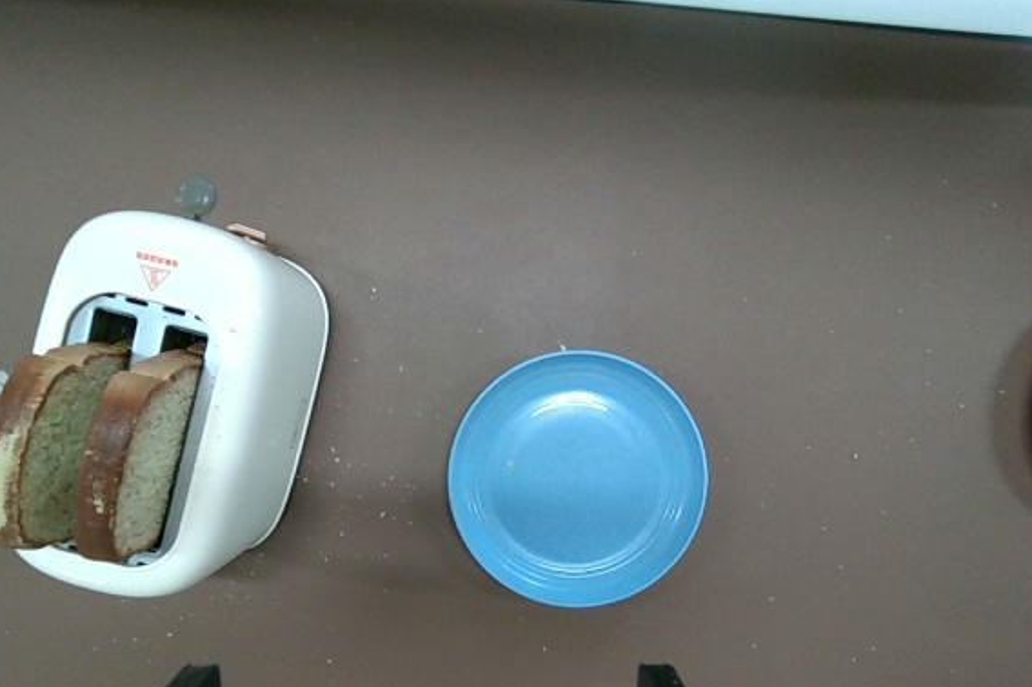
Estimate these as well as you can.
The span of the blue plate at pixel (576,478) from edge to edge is 8 inches.
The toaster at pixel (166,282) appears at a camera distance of 15 inches.
